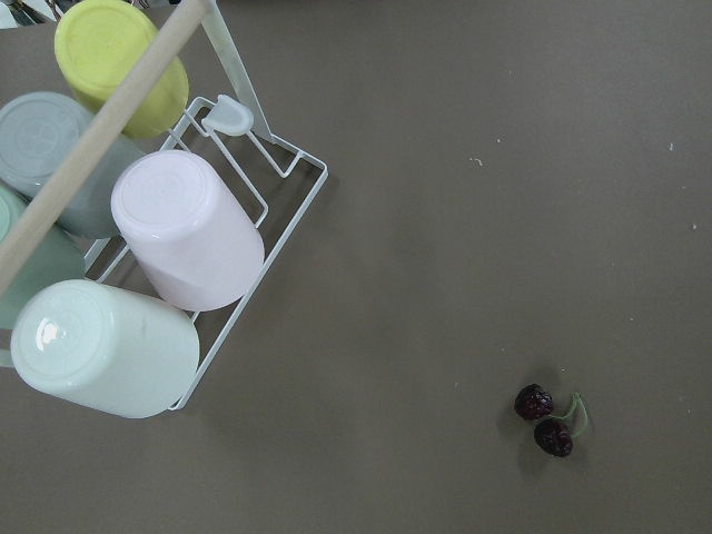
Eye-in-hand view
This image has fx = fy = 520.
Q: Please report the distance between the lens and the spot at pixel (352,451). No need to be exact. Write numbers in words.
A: thirty-nine centimetres
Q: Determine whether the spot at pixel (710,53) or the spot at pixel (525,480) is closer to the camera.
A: the spot at pixel (525,480)
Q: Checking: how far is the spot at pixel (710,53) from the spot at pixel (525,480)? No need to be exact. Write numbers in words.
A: forty centimetres
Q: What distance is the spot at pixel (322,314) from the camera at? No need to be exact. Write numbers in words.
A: forty-one centimetres
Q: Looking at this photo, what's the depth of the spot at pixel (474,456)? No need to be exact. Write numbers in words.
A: thirty-nine centimetres
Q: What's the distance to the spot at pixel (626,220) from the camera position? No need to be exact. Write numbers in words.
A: forty-two centimetres
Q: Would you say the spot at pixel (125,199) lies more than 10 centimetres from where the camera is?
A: yes
